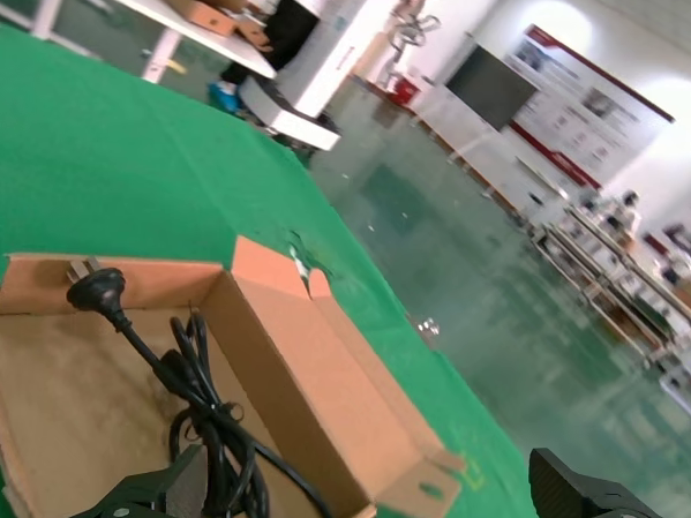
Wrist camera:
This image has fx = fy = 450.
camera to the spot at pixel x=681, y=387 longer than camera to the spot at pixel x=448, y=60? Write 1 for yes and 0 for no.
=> 0
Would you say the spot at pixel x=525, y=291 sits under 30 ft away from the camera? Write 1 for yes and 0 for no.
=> 1
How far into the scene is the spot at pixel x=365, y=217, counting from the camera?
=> 11.7 ft.
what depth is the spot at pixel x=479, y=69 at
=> 22.0 ft.
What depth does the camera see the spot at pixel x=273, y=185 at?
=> 2.5 ft.
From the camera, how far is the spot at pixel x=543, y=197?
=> 20.4 ft.
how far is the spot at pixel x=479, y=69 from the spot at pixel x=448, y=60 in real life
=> 1.7 ft.
